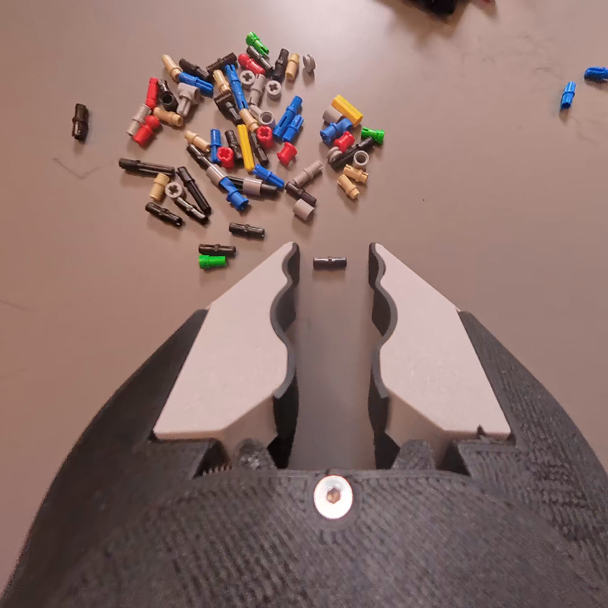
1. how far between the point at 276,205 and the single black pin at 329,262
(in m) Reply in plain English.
roughly 0.039 meters
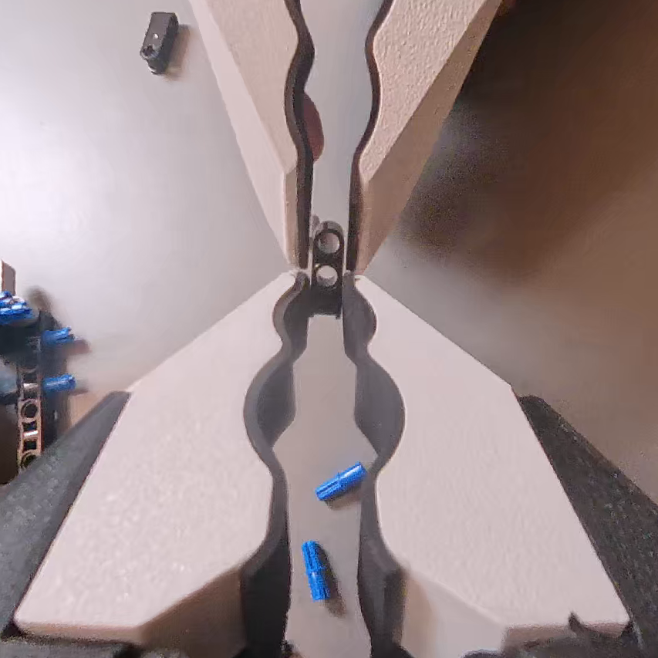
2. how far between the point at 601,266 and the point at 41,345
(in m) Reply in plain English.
roughly 0.178 meters
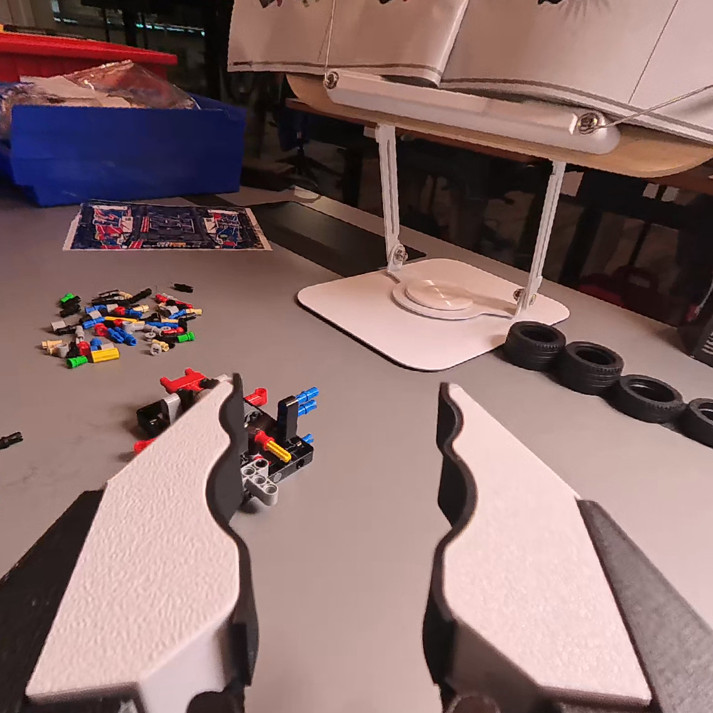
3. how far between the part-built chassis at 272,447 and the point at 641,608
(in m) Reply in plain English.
roughly 0.197 meters
